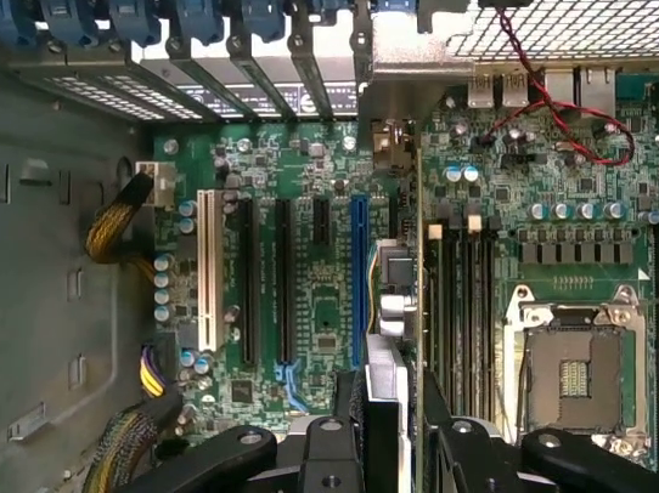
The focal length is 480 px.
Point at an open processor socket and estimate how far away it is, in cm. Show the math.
Position in the image: (573, 364)
Endpoints: (502, 372), (646, 372)
Span in the image = 646 − 502 = 144 px
Actual span ≈ 7.8 cm
Depth = focal length × actual span / span in the image = 480 × 7.8 / 144 = 26.0 cm
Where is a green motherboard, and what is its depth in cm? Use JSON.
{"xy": [311, 323], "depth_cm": 26.6}
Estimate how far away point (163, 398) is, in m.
0.210
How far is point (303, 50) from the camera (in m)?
0.157
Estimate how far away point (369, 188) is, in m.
0.266
